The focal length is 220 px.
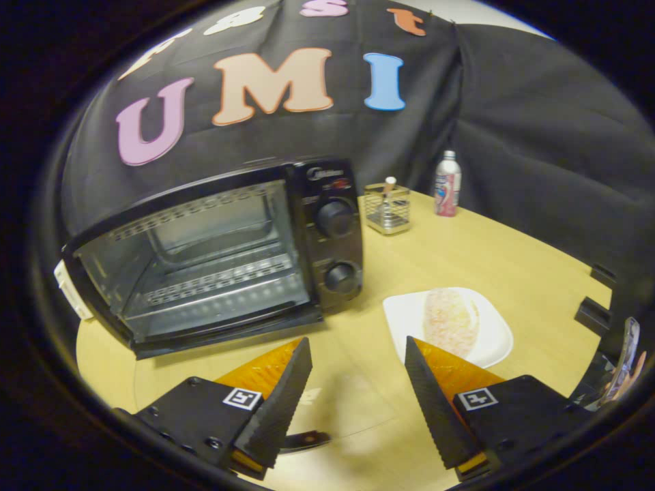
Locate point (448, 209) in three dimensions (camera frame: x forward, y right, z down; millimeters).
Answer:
(492, 297, -107)

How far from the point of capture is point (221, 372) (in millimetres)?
187

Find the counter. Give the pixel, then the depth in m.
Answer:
[511,266], 0.295 m

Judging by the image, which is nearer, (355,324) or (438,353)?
(438,353)

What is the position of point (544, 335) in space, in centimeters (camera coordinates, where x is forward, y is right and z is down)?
(15.9, 27.3, 13.3)

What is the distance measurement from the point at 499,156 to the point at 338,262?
82.3 cm

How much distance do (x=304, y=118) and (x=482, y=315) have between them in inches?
27.61

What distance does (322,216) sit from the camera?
195 mm

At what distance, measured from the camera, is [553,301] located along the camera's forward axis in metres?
0.200

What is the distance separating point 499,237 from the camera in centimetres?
38.9

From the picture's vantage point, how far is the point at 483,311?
0.214 meters

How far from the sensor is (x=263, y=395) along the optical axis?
0.072 m

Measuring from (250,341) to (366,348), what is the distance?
13.3cm

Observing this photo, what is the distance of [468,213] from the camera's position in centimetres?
51.8

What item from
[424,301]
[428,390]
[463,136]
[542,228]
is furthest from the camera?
[463,136]

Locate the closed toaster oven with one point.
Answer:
(217,251)

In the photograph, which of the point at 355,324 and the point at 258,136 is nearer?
the point at 355,324

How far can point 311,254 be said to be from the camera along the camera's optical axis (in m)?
0.213

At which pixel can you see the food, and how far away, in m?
(449, 320), 0.215 m

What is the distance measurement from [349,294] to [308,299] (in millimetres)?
48
